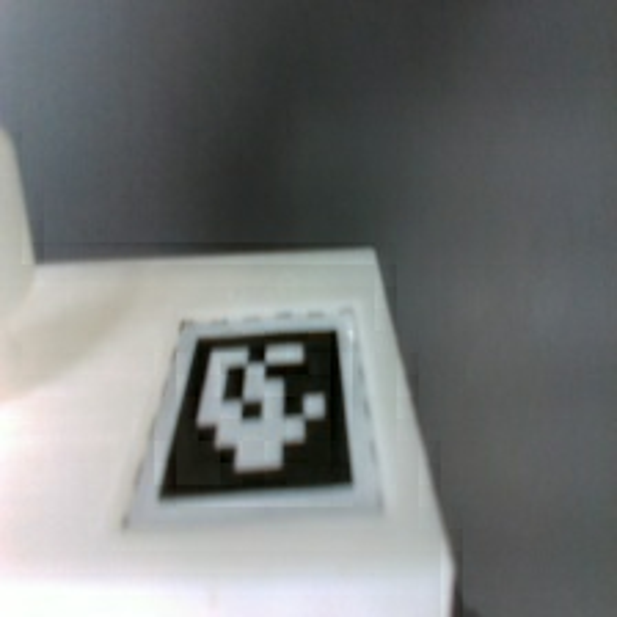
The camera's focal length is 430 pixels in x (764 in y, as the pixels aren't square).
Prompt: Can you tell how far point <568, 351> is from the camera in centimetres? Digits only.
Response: 13.8

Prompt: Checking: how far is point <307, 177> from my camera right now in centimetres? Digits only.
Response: 12.8

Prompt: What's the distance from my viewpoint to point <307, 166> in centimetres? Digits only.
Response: 12.7

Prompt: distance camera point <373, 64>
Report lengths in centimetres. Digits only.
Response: 11.9

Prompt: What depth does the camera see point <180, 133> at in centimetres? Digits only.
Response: 12.6

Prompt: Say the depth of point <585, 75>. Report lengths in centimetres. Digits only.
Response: 11.6

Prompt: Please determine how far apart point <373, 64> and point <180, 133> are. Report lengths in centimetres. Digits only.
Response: 5.6

